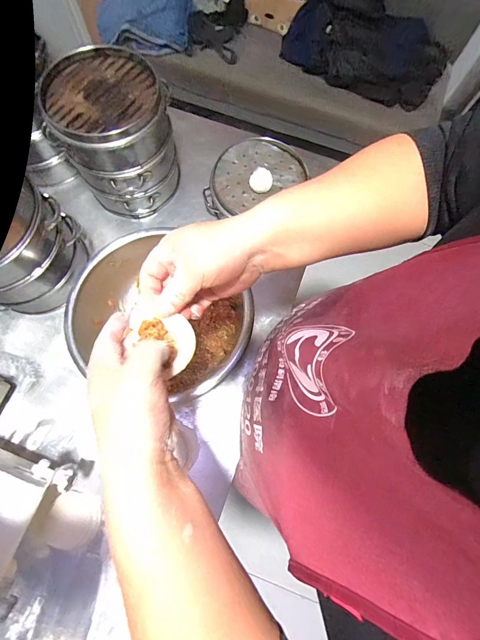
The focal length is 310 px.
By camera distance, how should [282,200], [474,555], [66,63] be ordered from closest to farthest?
[474,555]
[282,200]
[66,63]

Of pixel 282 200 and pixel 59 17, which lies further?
pixel 59 17

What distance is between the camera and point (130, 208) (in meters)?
0.63

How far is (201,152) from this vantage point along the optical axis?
725 mm

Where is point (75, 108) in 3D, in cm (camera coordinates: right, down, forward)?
(-26.2, -33.6, 50.2)

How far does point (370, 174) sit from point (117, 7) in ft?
5.79

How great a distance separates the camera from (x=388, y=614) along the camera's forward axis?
0.480 feet

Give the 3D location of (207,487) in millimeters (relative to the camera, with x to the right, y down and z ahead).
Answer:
(-53, 273, 514)

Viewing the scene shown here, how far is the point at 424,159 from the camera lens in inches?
10.87

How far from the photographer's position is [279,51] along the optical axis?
1.55 meters

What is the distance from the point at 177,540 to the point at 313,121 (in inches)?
65.26

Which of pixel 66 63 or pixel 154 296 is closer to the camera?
pixel 154 296

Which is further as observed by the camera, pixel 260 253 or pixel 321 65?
pixel 321 65

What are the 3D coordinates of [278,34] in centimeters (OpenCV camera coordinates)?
(18.5, -136.4, 150.3)

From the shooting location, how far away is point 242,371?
57.8cm

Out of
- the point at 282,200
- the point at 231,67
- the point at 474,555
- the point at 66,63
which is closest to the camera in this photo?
the point at 474,555

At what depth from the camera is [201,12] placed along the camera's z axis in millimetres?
1518

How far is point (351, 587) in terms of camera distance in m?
0.17

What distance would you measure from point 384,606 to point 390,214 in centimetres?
28.2

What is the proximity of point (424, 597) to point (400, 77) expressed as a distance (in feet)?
5.80

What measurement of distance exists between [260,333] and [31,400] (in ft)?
1.40

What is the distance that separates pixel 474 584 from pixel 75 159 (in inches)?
26.11

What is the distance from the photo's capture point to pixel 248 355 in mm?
588
